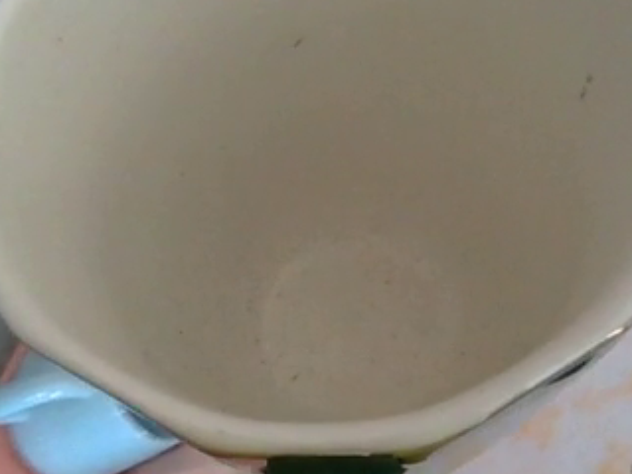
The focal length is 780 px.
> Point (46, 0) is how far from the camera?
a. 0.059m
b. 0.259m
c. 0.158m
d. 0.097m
d
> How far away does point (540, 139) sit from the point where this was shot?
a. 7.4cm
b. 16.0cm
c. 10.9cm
c
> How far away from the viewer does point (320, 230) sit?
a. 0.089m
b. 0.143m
b
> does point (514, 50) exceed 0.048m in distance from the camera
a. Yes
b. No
a
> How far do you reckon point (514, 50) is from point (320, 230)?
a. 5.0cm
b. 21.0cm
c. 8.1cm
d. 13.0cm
a
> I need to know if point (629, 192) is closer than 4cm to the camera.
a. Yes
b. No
b
